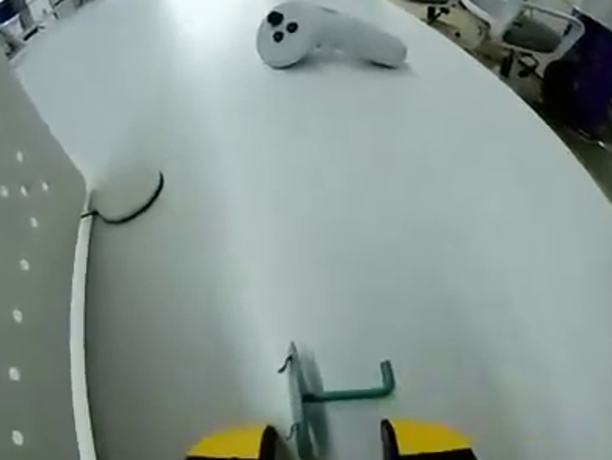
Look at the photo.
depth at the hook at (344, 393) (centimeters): 12.0
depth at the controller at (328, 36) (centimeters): 24.7
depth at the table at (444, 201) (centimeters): 17.4
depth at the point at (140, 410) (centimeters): 12.2
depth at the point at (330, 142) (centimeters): 20.7
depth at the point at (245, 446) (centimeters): 8.4
